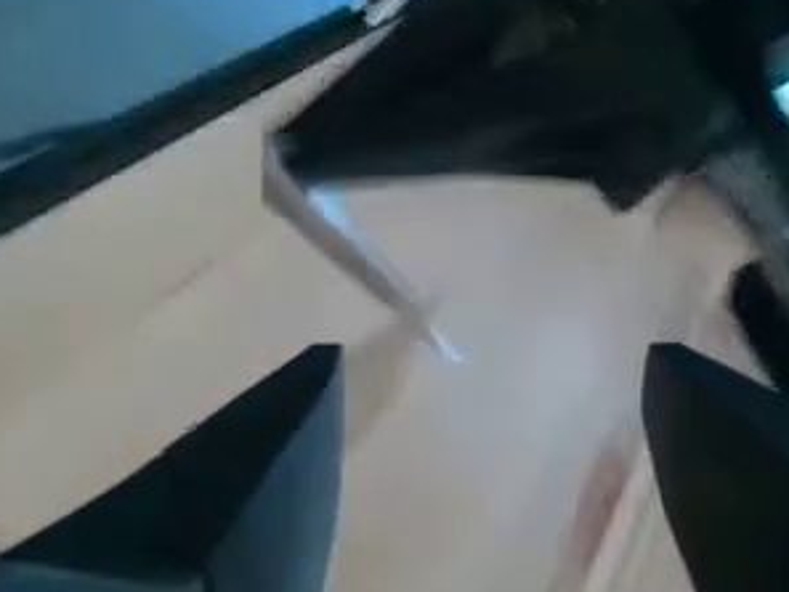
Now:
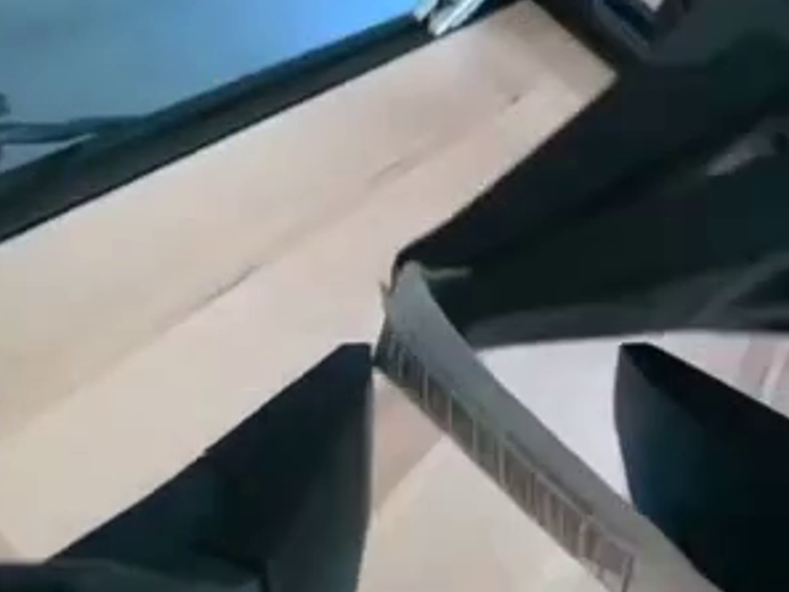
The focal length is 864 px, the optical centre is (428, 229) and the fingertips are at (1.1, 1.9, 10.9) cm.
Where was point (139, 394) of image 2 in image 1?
[110, 386]
